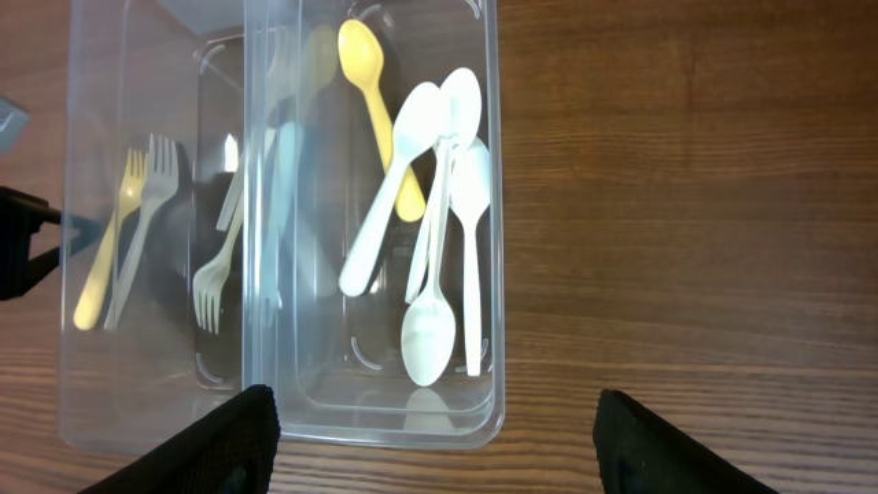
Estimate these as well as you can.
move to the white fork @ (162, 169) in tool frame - 0.23 meters left; 0.03 meters down; 0.30 meters forward
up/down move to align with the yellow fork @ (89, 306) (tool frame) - 0.13 meters down
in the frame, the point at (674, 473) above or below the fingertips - below
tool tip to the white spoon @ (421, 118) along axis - 0.24 meters
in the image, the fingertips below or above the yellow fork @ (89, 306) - below
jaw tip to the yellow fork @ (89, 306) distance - 0.40 meters
